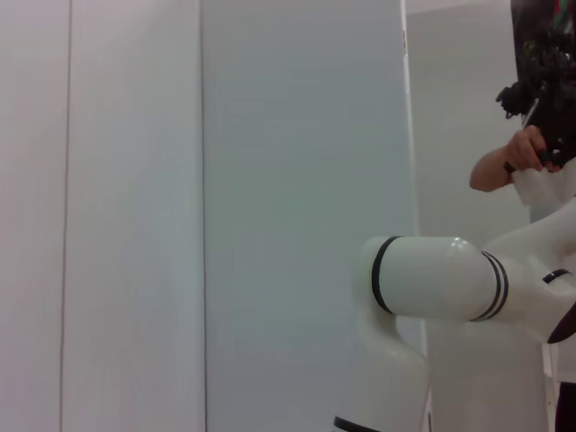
- How far away does pixel [481, 357] sit from the point where this was shot? (in millimeters) A rough figure will do.
- 1818 millimeters
- closest to cam between pixel [425, 66] and pixel [134, 197]?
- Pixel [134, 197]
- Measure pixel [266, 395] to pixel [425, 66], straight line. (in millimeters) A rough figure will do.
- 1475 millimeters
